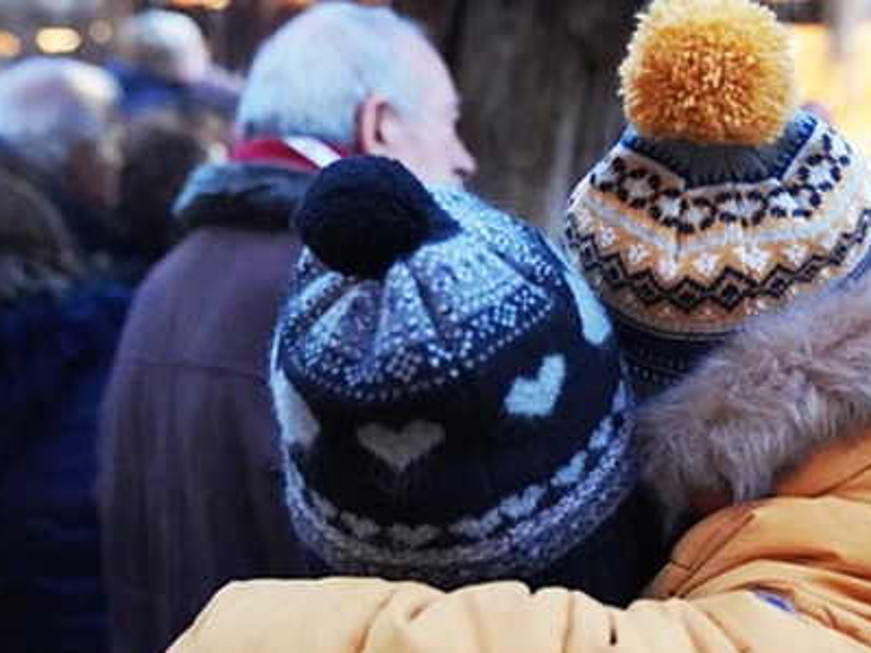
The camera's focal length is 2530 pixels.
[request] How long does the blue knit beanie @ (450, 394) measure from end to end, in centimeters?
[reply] 29.9 cm.
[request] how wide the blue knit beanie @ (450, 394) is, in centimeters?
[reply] Around 20.9 cm across.
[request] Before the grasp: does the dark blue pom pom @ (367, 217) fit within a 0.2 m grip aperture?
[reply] yes
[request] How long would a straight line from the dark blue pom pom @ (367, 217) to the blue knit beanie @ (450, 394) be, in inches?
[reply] My estimate is 4.4 in.
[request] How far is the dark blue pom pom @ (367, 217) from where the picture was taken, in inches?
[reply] Approximately 56.7 in.
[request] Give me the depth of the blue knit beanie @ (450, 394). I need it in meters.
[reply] Roughly 1.440 m.
